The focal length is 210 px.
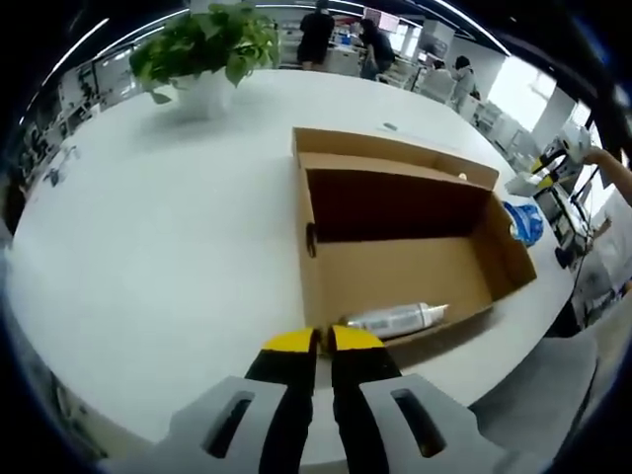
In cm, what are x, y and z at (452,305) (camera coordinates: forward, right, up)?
(21.0, 15.8, -8.7)

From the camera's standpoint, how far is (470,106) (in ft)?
8.92

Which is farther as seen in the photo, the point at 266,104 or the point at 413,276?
the point at 266,104

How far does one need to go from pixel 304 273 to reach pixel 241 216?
0.432 ft

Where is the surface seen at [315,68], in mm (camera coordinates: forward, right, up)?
(2029, -105, 2111)

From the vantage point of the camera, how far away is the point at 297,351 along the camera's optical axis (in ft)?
0.28

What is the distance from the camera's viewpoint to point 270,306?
0.643ft

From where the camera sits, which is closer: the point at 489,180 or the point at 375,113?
the point at 489,180

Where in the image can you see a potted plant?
[207,49]

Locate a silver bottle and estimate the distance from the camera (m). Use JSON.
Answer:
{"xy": [395, 320], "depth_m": 0.176}

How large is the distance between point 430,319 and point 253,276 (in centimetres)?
19.1

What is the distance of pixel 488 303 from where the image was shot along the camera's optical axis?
21.9cm

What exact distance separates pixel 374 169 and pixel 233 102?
0.45 m

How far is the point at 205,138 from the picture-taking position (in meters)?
0.34

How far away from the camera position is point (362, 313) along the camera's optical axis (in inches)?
7.31

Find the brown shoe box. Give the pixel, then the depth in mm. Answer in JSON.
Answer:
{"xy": [395, 247], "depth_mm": 244}

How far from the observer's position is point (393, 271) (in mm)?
224

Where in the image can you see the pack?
(523,224)

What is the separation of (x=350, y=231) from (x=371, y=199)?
4.8 centimetres

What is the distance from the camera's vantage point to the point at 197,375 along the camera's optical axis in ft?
0.46

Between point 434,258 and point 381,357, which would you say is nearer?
point 381,357
